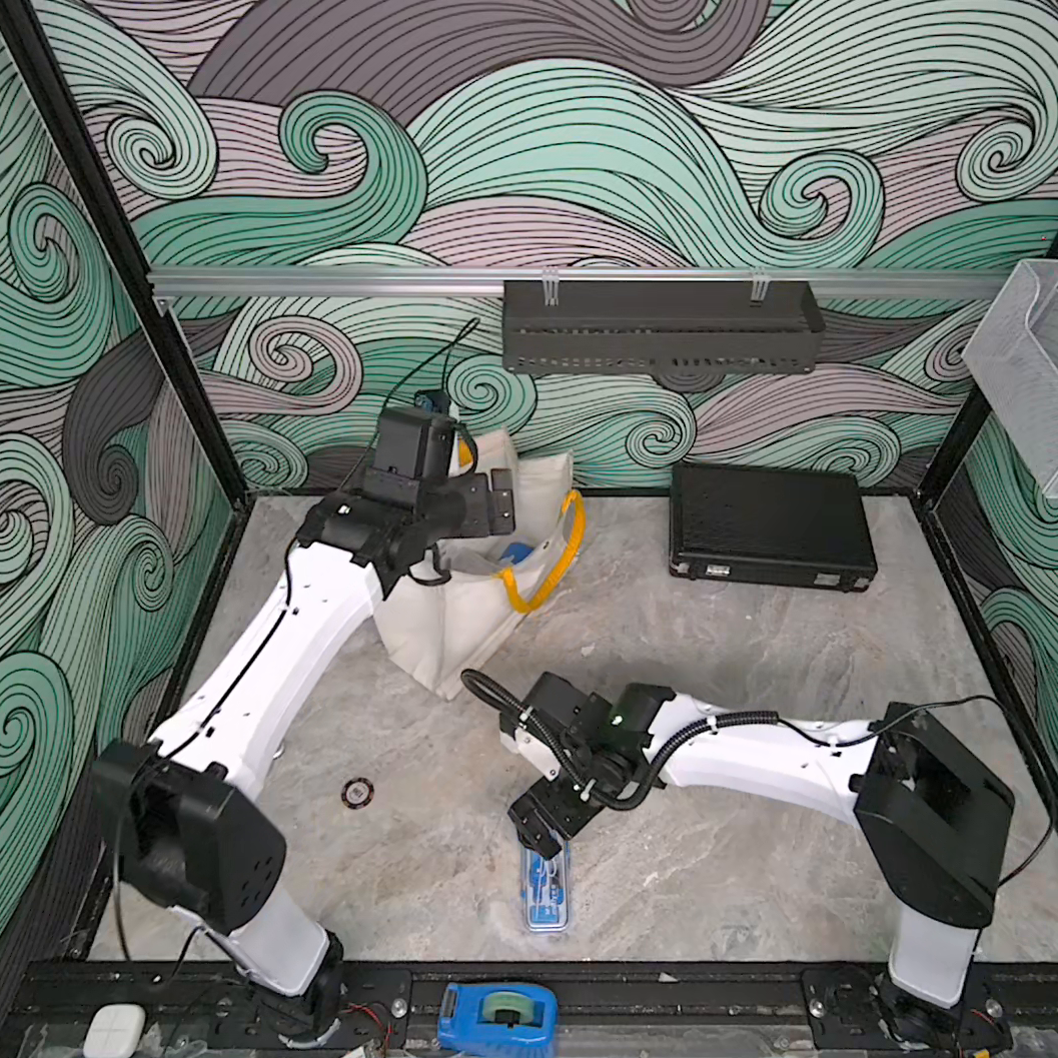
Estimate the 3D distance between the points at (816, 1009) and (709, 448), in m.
0.800
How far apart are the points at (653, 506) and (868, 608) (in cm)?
36.9
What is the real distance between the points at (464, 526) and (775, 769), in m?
0.370
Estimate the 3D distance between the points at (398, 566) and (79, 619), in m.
0.544
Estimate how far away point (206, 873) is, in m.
0.438
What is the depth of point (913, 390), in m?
1.131
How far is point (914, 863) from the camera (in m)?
0.464
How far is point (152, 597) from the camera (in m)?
1.028
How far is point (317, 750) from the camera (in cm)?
94.2
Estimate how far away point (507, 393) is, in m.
1.144
